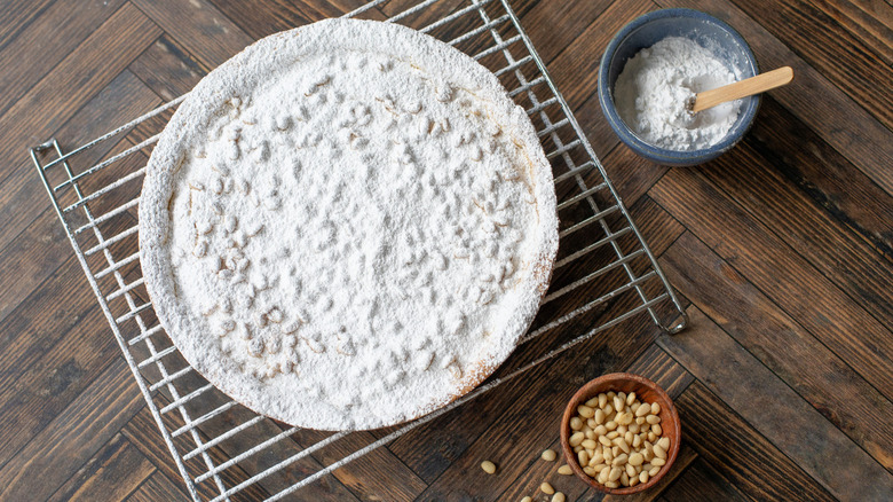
Is the pile of pine nuts's width bigger than 3 centimeters?

yes

With the gripper opened to 20 centimeters, will the small wooden bowl seen at (643, 395) fit between the fingers?

yes

the blue ceramic bowl seen at (705, 39) how wide

10.1 centimeters

How far is the blue ceramic bowl seen at (705, 39) from where the picture was taken?

48.9 centimeters

